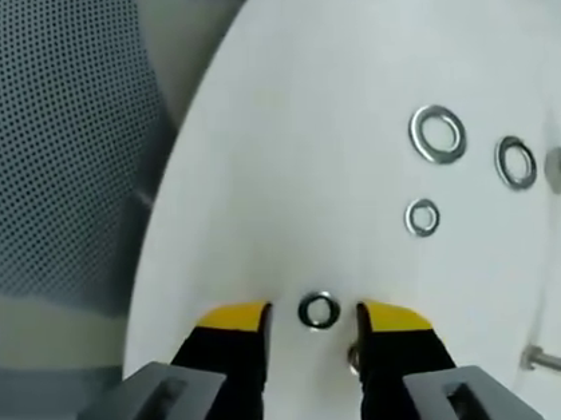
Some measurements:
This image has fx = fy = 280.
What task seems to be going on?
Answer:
The gripper seems to be lining up to pick up a small metal ring.
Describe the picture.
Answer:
A gripper with black and yellow fingertips is over a white surface with several metal rings scattered on it, beside a grey perforated surface.
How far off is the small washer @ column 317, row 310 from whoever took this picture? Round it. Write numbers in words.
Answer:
Thirteen centimetres.
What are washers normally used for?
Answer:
Spreading a fastener's load
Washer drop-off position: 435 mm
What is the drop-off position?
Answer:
435 mm
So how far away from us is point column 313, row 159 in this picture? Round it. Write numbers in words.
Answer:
Fourteen centimetres.
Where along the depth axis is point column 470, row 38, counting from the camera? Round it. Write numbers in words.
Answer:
Fourteen centimetres.
